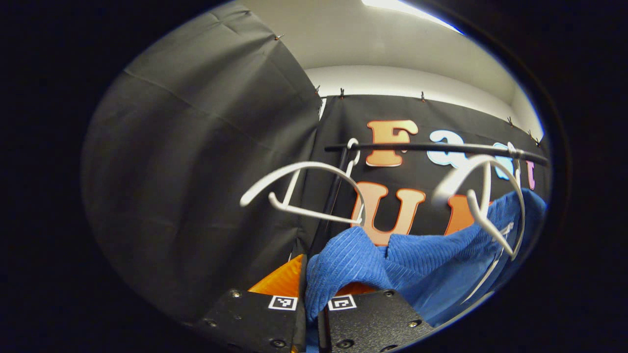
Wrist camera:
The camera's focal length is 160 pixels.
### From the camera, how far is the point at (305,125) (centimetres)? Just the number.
86.9

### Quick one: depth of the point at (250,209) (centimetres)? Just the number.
57.8

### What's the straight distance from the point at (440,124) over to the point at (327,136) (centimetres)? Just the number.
68.3

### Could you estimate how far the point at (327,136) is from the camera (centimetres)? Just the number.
91.0

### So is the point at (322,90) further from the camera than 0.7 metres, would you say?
yes

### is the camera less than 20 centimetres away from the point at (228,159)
no

